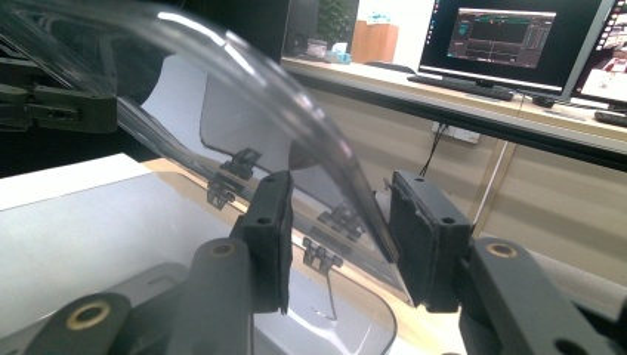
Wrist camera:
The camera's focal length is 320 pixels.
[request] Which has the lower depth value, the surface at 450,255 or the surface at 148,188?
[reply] surface at 450,255
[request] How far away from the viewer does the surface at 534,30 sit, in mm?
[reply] 1276
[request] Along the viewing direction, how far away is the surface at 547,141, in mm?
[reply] 778
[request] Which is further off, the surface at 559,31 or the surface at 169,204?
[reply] surface at 559,31
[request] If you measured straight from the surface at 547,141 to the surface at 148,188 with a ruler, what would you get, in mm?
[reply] 880
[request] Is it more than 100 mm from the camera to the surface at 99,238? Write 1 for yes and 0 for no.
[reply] 1
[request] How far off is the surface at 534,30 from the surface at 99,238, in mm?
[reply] 1602
